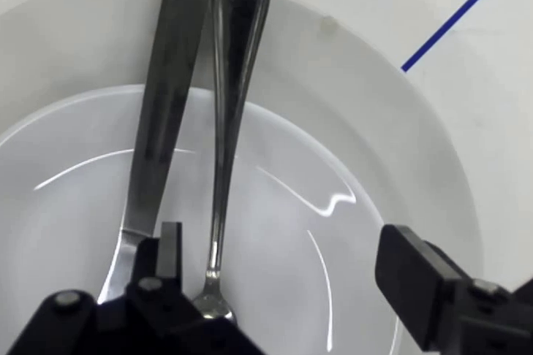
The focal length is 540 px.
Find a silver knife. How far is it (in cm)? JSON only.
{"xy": [182, 11], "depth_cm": 17.2}
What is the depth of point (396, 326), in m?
0.211
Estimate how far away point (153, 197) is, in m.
0.200
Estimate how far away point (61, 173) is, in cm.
21.7
